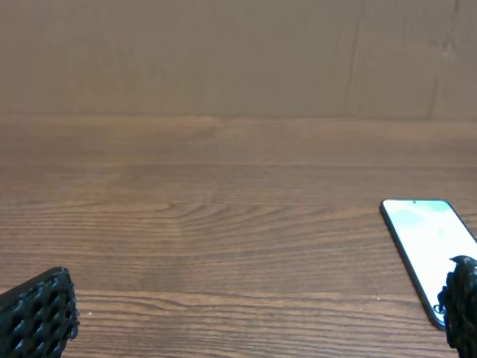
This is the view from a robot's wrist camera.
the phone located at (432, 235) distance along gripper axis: 21 cm
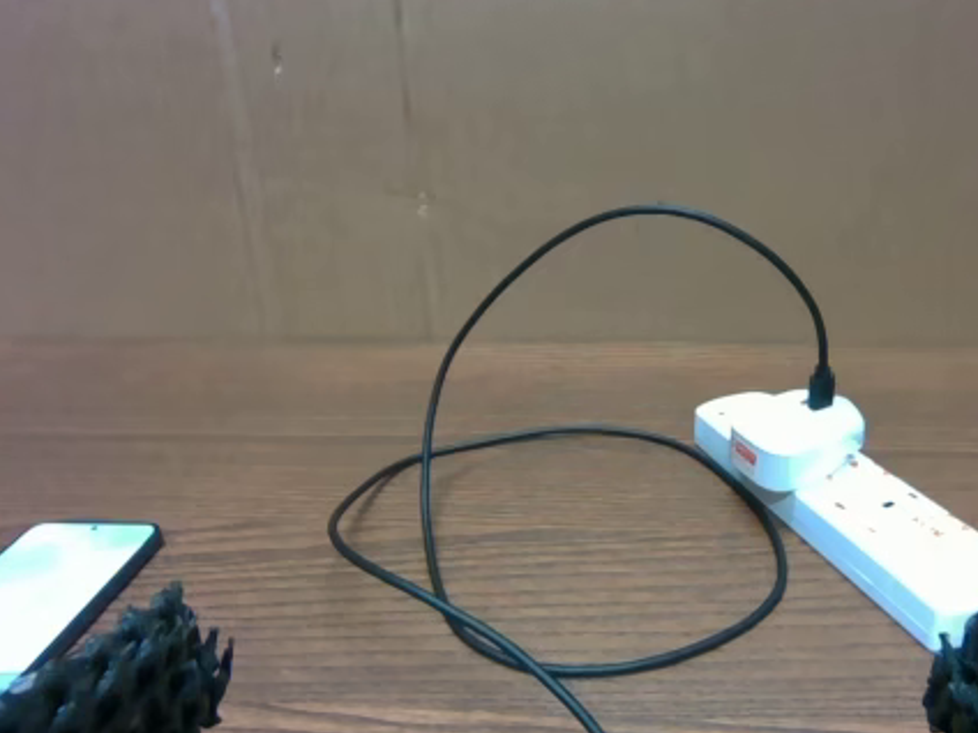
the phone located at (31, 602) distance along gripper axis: 20 cm
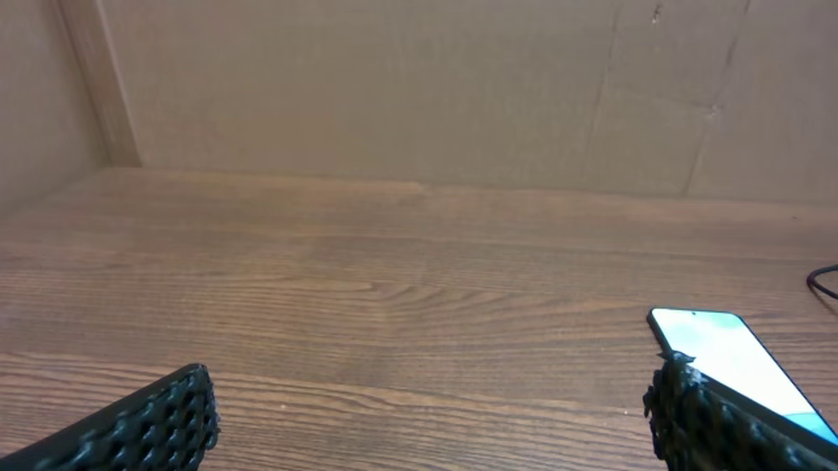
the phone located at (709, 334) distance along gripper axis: 20 cm
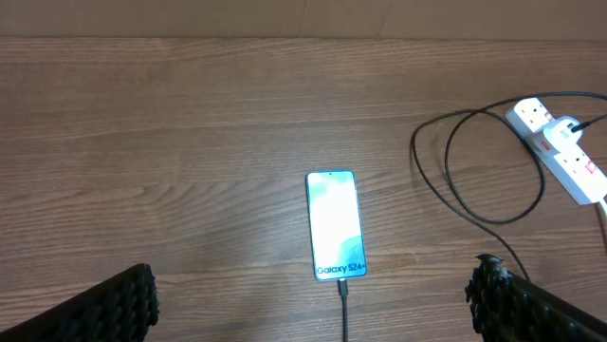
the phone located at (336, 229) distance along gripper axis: 30 cm
